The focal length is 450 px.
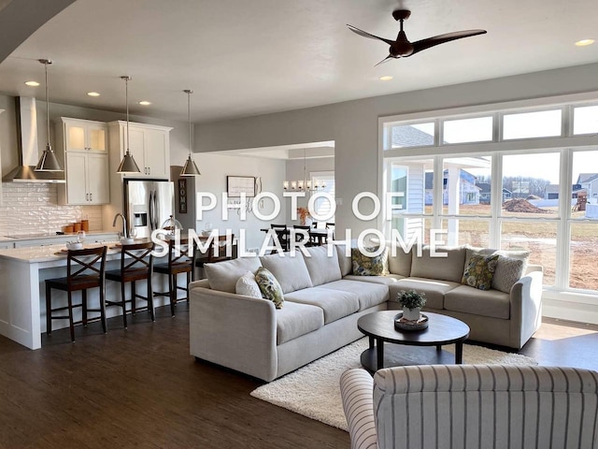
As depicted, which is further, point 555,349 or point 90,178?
point 90,178

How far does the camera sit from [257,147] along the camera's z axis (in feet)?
26.9

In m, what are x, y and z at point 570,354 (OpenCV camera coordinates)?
(2.56, 1.23, 4.21)

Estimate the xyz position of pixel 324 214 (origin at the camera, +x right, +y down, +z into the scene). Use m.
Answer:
(0.68, -0.26, 11.86)

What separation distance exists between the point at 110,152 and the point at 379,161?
4451 millimetres

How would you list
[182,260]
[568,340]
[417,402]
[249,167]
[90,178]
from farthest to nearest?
[249,167], [90,178], [182,260], [568,340], [417,402]

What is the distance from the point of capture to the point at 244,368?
12.0 feet

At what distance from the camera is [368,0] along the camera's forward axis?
3.29 m

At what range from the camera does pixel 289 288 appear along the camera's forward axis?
466cm

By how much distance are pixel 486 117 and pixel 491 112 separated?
12 centimetres

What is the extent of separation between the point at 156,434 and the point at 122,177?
5428 mm

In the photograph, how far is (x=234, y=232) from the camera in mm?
10531

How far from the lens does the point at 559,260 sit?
550cm

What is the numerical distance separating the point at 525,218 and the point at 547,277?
780mm

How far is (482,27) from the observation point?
3.90 meters

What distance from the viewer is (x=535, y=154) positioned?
5.61 m

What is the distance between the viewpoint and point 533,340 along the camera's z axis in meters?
4.66

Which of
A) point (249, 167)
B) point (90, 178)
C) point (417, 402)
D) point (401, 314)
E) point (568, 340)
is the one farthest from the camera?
point (249, 167)

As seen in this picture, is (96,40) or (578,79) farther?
(578,79)

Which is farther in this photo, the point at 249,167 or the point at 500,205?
the point at 249,167

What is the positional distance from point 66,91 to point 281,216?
6949 millimetres

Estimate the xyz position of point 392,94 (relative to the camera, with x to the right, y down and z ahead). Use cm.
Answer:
(136, -189, 647)

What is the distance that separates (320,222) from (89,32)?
801 centimetres
